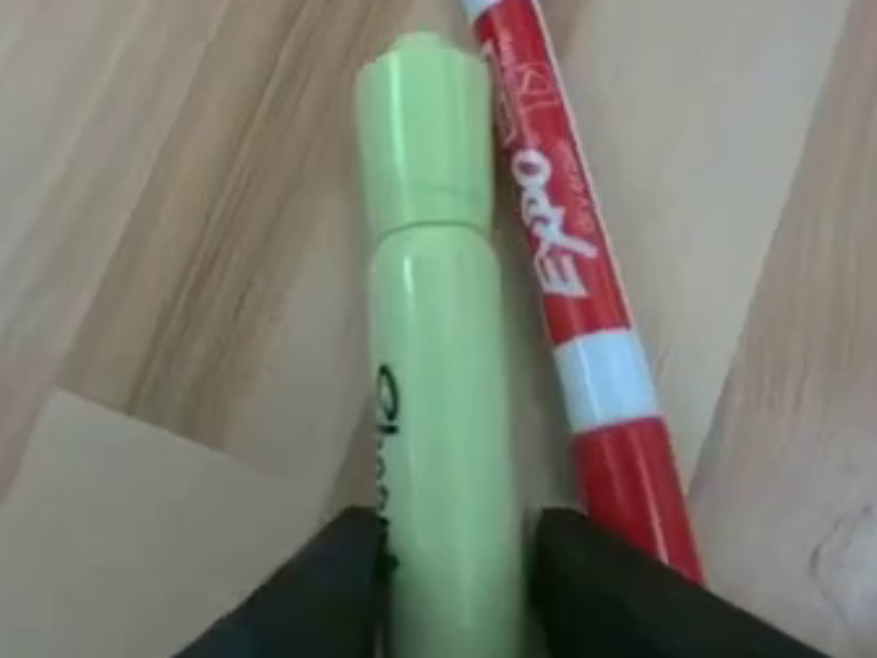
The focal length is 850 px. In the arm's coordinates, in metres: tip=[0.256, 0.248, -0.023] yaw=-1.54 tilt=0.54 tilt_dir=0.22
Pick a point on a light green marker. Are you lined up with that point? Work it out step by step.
Light green marker: pixel (442, 312)
Spot straight below the gripper: (460, 534)
Offset right in the image ≈ -0.001 m
Offset up in the image ≈ 0.023 m
Image right, in the arm's axes = (cos(yaw), sin(yaw)) = (cos(-1.54), sin(-1.54)) = (0.031, -1.000)
Image up, in the arm's axes = (-sin(yaw), cos(yaw)) = (1.000, 0.031)
Move = offset right × image right + offset up × image up = -0.001 × (0.031, -1.000) + 0.023 × (1.000, 0.031) = (0.023, 0.002) m
Goal = tip + move = (0.256, 0.248) + (0.023, 0.002) = (0.279, 0.250) m
Length of the move = √(0.023² + 0.002²) = 0.023 m
Lined up (within 0.02 m)? 0.023 ≥ 0.02, so no
